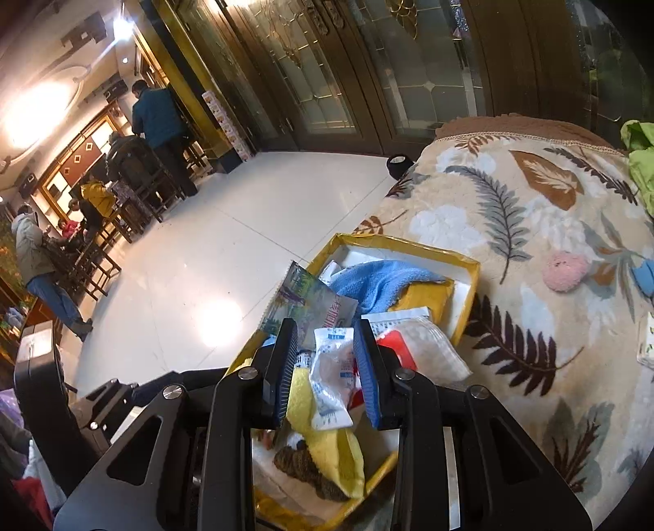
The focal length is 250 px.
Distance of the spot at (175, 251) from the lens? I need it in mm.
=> 1636 millimetres
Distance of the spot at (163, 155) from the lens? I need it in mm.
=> 2044 millimetres
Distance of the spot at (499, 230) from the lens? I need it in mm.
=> 260 millimetres
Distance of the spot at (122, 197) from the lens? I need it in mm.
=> 2293 millimetres
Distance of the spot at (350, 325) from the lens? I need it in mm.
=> 243 millimetres
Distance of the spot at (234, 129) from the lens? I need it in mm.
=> 2125 millimetres
